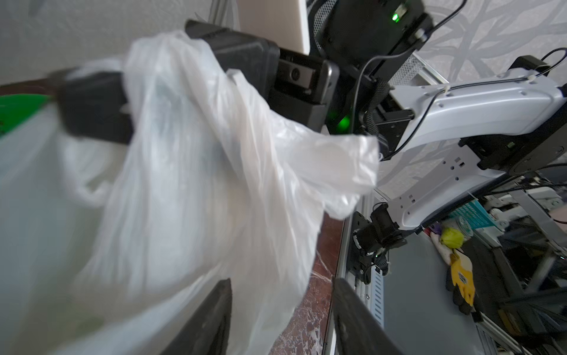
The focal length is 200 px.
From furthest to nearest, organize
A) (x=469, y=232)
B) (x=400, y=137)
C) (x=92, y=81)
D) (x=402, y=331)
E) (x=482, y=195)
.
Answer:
1. (x=469, y=232)
2. (x=402, y=331)
3. (x=482, y=195)
4. (x=400, y=137)
5. (x=92, y=81)

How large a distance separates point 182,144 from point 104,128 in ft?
0.08

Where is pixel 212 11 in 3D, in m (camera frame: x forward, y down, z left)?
(0.678, -0.526, 0.239)

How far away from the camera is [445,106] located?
0.721ft

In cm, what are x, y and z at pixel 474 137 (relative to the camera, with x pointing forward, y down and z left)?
(31.1, -5.7, -30.0)

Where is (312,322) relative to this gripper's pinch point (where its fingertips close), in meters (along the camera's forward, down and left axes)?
(0.281, 0.209, -0.057)

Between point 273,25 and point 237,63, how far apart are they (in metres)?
0.04

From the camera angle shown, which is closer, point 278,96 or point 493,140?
point 278,96

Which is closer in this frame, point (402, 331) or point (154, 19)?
point (402, 331)

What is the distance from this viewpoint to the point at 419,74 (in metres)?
0.55

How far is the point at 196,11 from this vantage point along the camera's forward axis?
63.5 cm

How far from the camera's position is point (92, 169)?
7.3 cm

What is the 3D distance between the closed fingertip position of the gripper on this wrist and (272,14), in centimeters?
13.3

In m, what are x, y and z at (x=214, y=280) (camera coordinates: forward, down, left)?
(0.089, 0.044, 0.030)

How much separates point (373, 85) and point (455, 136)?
150mm

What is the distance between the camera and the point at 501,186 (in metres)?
0.31

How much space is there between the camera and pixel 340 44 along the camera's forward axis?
149 millimetres

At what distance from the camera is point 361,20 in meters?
0.14

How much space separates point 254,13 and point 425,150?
76.0 cm

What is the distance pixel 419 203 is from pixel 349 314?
40.8cm

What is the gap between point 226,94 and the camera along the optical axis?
0.07 m

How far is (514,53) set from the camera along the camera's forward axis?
0.49 metres

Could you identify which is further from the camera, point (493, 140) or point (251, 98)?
point (493, 140)

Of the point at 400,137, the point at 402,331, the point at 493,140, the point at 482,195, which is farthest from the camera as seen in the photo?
the point at 402,331

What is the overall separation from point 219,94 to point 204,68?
0.01m

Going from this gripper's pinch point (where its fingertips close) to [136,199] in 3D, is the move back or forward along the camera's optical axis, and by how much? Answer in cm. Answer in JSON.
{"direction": "back", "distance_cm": 2.4}

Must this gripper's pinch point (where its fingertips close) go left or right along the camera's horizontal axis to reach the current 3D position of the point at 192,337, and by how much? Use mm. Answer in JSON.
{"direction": "left", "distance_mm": 28}
